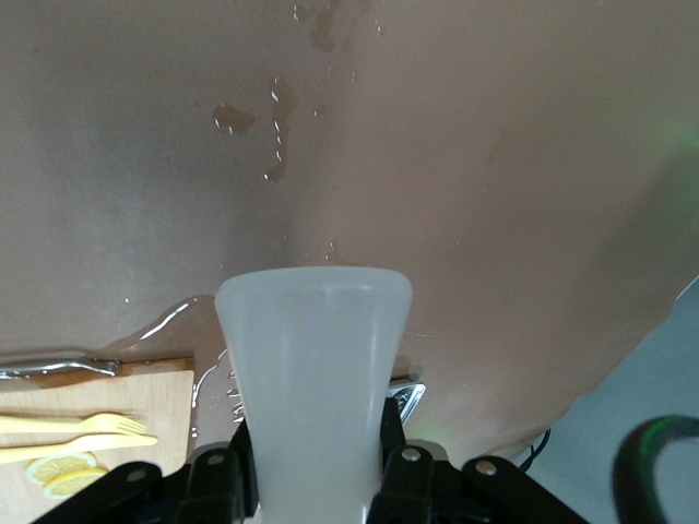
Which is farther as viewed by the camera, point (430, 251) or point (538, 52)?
point (430, 251)

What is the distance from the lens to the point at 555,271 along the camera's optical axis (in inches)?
21.19

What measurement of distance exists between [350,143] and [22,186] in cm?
21.3

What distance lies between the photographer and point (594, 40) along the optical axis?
332 mm

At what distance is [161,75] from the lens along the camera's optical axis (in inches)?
9.57

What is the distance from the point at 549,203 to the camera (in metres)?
0.45

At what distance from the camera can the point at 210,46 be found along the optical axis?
242 millimetres

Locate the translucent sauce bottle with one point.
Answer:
[315,360]

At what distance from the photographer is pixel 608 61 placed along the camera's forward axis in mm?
350

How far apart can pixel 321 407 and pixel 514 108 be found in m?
0.32

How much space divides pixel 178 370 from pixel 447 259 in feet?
0.94

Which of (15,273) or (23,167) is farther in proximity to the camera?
(15,273)

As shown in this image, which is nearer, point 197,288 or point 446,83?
point 446,83

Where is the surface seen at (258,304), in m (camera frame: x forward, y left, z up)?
(0.128, 0.028, -0.012)

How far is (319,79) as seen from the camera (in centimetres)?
27.6

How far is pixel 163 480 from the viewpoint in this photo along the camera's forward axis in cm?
11.3

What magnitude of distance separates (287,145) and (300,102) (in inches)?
1.26

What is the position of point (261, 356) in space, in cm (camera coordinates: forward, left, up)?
(12.7, 2.7, -2.8)
